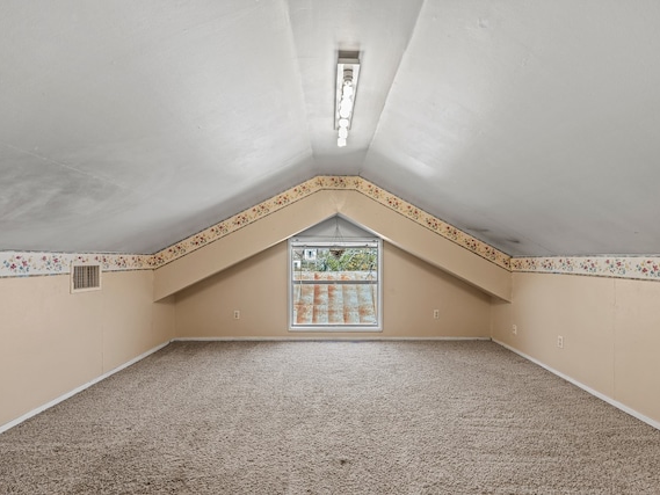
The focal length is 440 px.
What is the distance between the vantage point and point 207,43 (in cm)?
162

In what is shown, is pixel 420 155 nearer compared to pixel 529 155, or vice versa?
pixel 529 155

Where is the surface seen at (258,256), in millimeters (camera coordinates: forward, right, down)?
(5835, -945, 123)

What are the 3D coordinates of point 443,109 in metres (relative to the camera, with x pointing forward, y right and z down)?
(2.34, 0.62, -0.75)

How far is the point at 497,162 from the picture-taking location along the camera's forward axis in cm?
270

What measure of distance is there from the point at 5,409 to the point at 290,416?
184cm

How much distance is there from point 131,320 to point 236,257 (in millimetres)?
1288

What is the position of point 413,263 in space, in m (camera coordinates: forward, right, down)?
(5.83, 1.12, 0.22)

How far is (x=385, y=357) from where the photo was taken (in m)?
4.82

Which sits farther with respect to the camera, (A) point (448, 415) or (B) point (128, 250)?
(B) point (128, 250)

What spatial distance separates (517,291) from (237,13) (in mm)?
4507

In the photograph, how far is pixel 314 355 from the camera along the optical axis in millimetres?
4963

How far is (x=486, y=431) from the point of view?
109 inches

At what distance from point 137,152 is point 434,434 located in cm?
239

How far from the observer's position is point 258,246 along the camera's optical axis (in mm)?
5213

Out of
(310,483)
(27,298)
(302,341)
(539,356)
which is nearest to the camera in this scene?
(310,483)

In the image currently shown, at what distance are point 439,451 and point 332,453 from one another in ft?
2.03

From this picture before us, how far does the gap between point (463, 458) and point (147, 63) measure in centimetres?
245

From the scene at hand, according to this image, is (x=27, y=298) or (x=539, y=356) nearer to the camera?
(x=27, y=298)

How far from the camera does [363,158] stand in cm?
424

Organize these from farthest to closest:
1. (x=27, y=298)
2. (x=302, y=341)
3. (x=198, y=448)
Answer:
(x=302, y=341) → (x=27, y=298) → (x=198, y=448)

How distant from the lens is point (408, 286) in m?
5.81

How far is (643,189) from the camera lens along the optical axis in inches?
81.4
